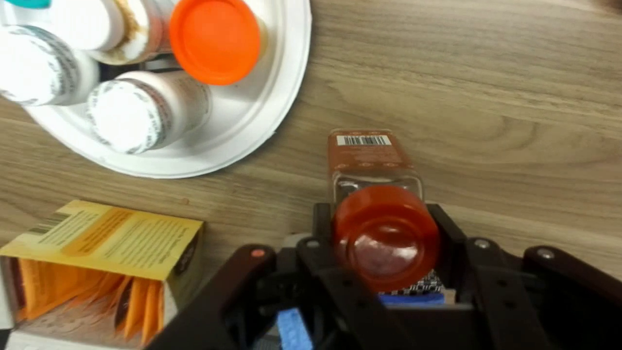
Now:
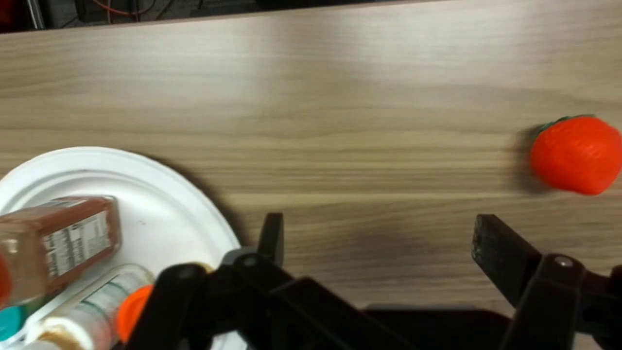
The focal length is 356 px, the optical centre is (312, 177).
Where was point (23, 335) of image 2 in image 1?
[53, 18]
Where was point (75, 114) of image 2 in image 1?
out of view
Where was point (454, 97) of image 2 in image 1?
out of view
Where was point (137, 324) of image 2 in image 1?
on the gripper
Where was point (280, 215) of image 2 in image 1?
on the gripper
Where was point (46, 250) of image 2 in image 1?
out of view
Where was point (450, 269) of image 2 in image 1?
[507, 81]
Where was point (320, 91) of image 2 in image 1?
out of view
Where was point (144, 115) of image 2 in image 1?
out of view
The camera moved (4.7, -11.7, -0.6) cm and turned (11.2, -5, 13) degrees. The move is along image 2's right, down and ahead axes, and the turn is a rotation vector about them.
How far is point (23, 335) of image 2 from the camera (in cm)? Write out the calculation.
Same point in image 1: (53, 18)
Lens distortion: small
Without the rotation = (53, 18) rotated by (-11.2, 5, -13) degrees = (90, 153)
Disparity in y = 153 − 335 = -182 px
Pixels from centre = 153 − 177 = -24 px
Depth = (focal length × move down − pixels from centre × move ahead) / disparity = (356 × (-11.7) − (-24) × (-0.6)) / (-182) = (-4165.2 − 14.4) / (-182) = -4179.6 / (-182) = 23.0 cm
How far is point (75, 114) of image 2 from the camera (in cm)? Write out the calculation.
Same point in image 1: out of view, so can't triangulate
Estimated depth ≈ 25.7 cm
